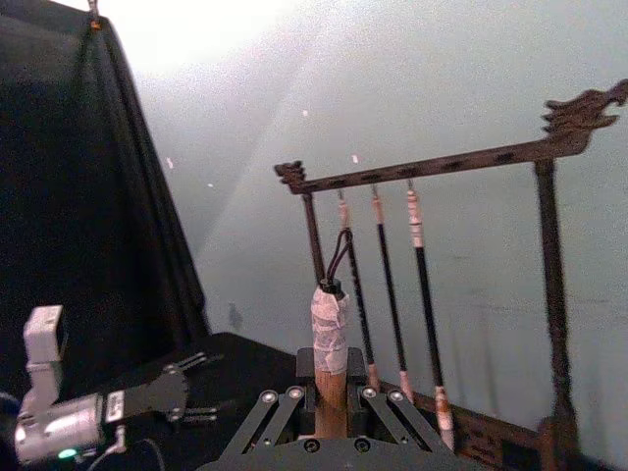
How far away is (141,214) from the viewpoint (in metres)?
1.00

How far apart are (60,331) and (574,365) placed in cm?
52.3

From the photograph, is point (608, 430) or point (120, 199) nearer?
point (608, 430)

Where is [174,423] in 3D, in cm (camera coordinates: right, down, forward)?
(-15.8, 21.6, 44.1)

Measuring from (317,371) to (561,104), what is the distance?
0.23 meters

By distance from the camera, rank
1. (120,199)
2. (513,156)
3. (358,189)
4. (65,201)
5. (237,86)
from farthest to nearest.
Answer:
(120,199), (65,201), (237,86), (358,189), (513,156)

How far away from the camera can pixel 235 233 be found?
0.84m

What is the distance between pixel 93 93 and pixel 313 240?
833 millimetres

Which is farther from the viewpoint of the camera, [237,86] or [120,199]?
[120,199]

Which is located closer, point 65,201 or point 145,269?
point 65,201

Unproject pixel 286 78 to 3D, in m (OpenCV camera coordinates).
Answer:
(-0.040, -0.246, 0.599)

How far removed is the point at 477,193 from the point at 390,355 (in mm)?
294

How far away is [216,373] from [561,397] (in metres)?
0.65

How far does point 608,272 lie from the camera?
356 millimetres

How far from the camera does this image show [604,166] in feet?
1.10

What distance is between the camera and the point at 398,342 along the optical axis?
389mm

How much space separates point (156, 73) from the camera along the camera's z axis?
911 mm

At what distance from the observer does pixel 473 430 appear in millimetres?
359

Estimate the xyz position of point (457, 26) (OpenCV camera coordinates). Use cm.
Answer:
(15.1, -21.6, 39.7)

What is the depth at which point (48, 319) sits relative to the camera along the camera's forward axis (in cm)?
36.5

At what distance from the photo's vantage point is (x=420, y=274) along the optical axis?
34.7 cm

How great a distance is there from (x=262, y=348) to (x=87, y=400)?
448 millimetres

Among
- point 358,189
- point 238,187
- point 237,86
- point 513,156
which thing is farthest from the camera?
point 238,187
